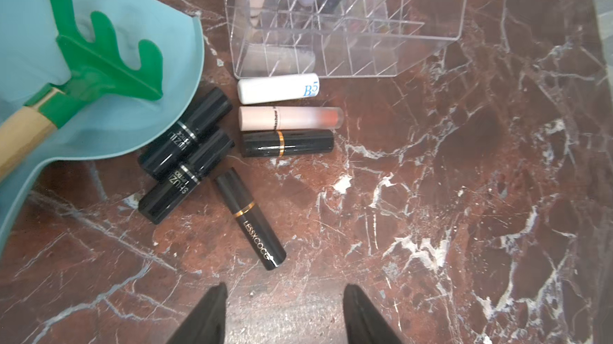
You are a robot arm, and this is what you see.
Q: distance from camera to the pink tube located at (290, 118), in mm?
A: It's 194 mm away.
Q: how much do we shift the wrist sideways to center the fingers on the scoop
Give it in mm.
A: About 178 mm left, I think.
Q: how much to nudge the hand left or right for the dark tube located at (251, 219)
Give it in mm.
A: 24 mm left, approximately.
Q: From the wrist camera's point of view, how high or low is the banded black tube located at (287, 143) relative to the gripper's aim, in mm?
A: Go 17 mm up.
Q: closest to fingertips? the rake / the white tube located at (278, 88)
A: It's the white tube that's closer.
Q: In the wrist-mounted camera's frame, is an up or a down shift needed to point at the scoop?
A: Move the hand up.
Q: How far forward until the jaws are level with the banded black tube located at (287, 143), in mm?
A: That'd be 115 mm.
